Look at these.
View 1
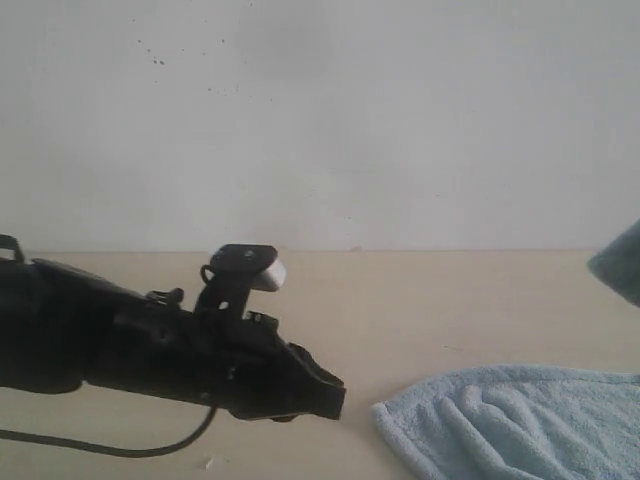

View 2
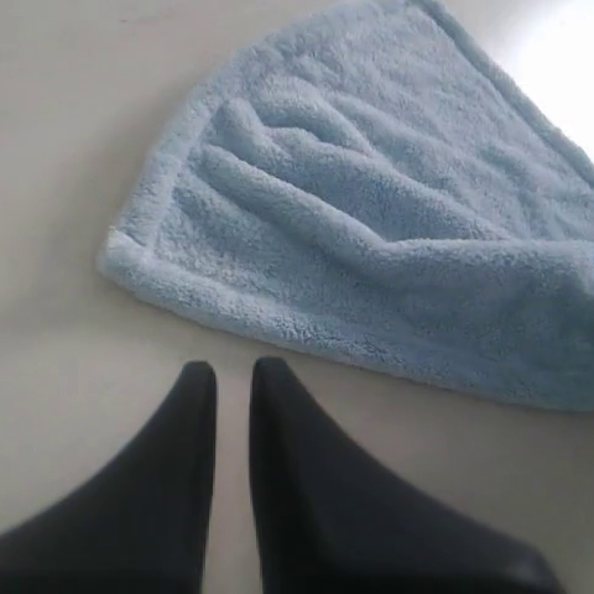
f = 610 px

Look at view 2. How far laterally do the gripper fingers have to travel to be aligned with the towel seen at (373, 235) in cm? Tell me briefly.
Probably 6.5 cm to the right.
